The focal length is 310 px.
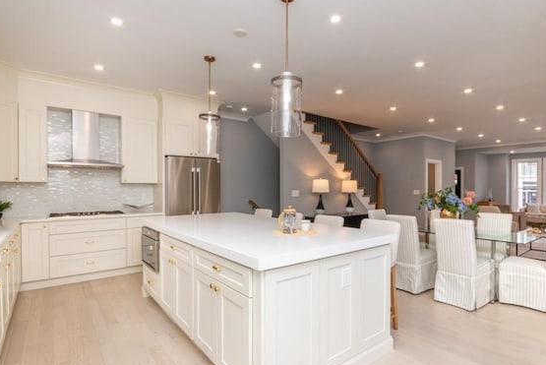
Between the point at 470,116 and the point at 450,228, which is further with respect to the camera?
the point at 470,116

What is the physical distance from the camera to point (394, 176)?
8.97 m

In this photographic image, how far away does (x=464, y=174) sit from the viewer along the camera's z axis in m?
11.5

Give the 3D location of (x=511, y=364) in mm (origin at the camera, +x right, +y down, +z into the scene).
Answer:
(1753, 1339, 2195)

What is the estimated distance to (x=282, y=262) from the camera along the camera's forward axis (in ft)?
5.65

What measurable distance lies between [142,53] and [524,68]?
15.0 feet

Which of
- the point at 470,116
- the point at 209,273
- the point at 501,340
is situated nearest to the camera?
the point at 209,273

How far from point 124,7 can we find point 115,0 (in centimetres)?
10

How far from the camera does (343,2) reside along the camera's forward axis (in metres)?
2.50

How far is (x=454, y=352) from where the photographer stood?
7.82 feet

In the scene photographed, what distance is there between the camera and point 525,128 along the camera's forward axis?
7.50m

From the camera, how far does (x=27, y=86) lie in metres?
4.29

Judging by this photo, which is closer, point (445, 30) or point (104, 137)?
point (445, 30)

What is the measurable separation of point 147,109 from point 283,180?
2705mm

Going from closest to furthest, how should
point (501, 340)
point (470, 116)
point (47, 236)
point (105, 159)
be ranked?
point (501, 340) < point (47, 236) < point (105, 159) < point (470, 116)

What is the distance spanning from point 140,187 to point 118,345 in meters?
3.20

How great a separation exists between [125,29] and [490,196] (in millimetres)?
13460

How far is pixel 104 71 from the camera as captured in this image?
4.14 metres

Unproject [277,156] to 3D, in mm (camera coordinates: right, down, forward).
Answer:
(127, -576, 7103)

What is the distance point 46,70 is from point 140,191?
2.13 m

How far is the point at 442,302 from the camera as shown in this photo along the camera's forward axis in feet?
11.3

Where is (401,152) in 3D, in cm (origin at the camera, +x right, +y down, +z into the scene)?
(372, -84, 882)

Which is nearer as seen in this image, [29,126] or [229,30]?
[229,30]
